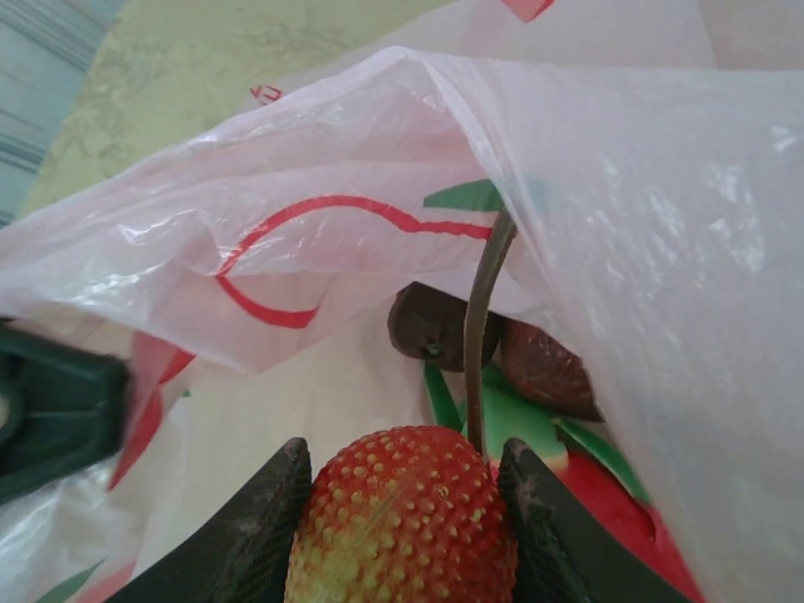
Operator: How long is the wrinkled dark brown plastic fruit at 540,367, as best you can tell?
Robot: ~0.048 meters
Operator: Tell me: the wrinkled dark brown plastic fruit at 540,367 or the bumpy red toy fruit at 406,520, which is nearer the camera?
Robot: the bumpy red toy fruit
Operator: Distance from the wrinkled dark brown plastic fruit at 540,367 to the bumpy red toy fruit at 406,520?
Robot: ~0.136 meters
